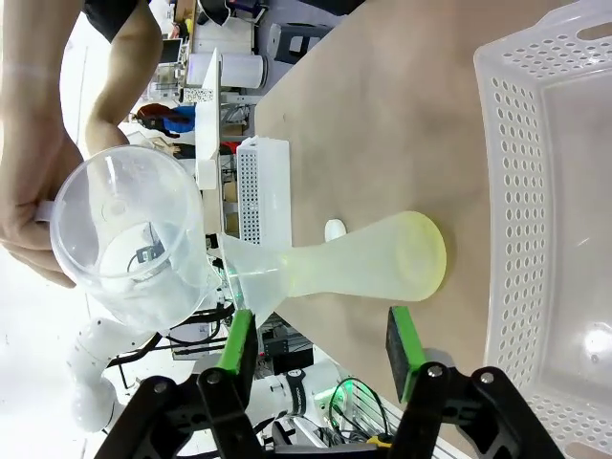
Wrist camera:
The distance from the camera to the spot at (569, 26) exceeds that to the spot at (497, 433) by 0.06 m.
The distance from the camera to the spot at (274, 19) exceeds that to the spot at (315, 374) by 2.13 m.
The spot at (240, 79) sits 3.27 m from the camera.
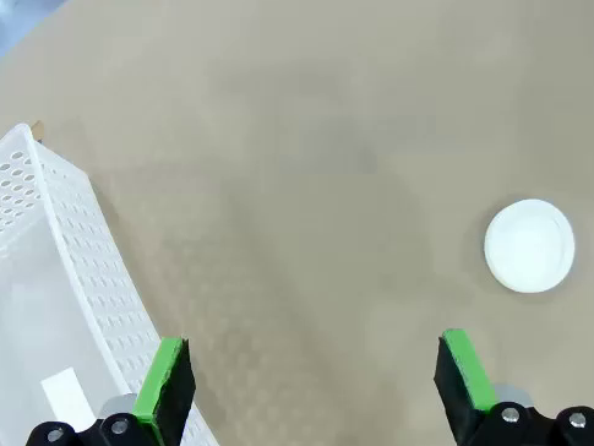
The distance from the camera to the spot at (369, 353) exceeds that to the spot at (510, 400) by 0.15 m.
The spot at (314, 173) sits 0.26 m from the camera.
